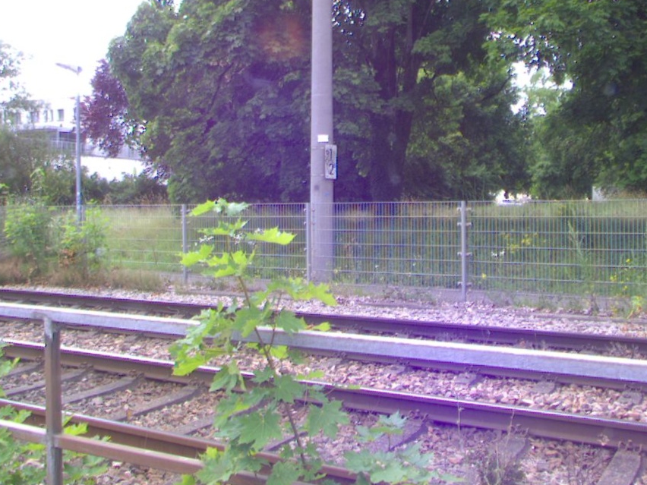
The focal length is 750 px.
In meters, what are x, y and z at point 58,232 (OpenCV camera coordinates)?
(-5.25, -0.20, 14.85)

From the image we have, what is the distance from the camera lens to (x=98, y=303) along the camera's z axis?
11240 millimetres

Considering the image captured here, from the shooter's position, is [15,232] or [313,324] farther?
[15,232]

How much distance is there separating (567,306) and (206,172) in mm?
9788

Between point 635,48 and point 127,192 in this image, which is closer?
point 635,48

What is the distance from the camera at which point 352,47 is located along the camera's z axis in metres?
16.1

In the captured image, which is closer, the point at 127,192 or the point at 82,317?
the point at 82,317

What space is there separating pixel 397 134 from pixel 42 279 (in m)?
10.5

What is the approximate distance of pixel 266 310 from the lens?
10.5 m

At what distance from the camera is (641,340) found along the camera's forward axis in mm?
7998

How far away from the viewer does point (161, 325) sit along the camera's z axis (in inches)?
380

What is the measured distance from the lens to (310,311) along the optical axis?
33.9 ft

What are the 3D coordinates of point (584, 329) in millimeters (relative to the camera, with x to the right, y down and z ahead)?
(2974, 954, 8536)

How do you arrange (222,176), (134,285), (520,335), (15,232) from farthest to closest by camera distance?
(222,176) → (15,232) → (134,285) → (520,335)

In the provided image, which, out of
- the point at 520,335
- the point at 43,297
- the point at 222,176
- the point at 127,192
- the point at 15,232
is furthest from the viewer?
the point at 127,192

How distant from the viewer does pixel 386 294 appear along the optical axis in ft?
35.9

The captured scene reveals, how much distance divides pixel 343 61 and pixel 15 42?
228 feet

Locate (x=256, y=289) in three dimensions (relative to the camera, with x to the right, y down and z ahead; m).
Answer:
(-1.12, 0.75, 12.53)

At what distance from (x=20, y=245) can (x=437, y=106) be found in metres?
15.7

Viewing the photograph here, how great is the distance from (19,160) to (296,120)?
52.1ft

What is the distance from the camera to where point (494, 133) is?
47521 mm

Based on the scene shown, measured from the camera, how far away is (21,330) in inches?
357

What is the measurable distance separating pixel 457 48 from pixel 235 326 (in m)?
11.6
